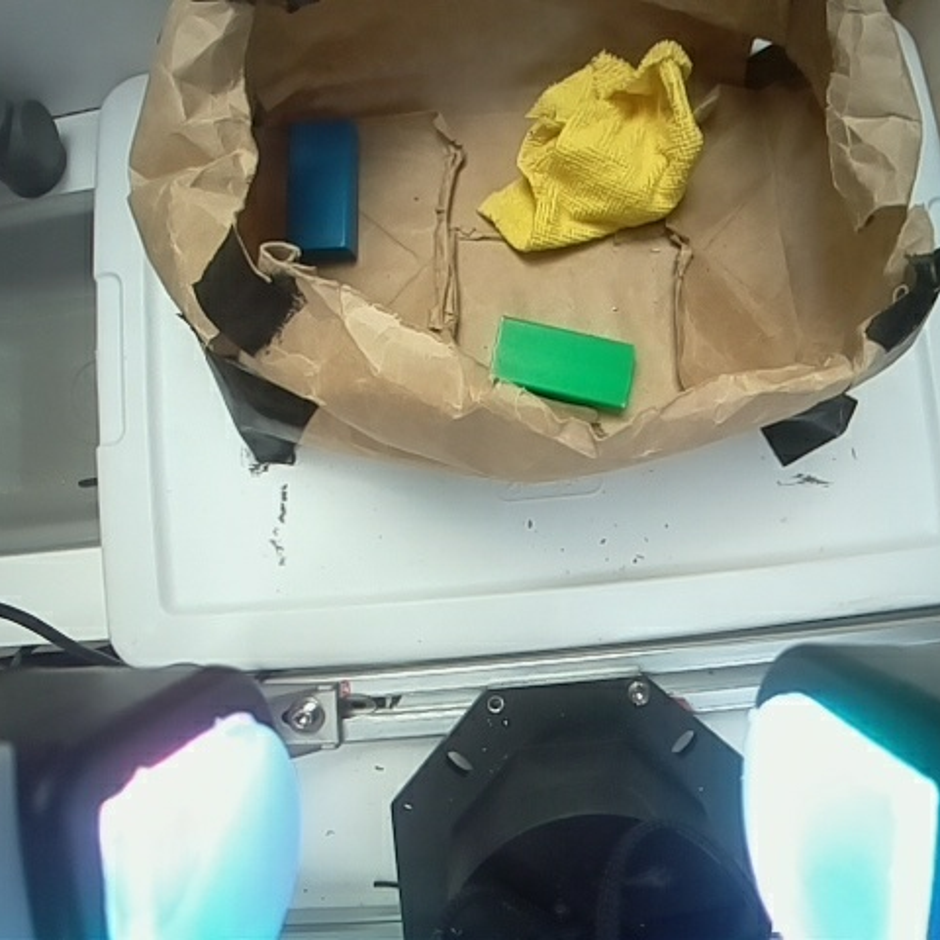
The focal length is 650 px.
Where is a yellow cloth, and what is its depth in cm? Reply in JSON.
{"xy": [611, 145], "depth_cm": 26.3}
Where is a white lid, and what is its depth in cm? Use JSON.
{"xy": [541, 559], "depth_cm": 28.3}
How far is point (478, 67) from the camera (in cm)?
29.3
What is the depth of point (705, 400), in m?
0.160
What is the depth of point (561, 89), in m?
0.270
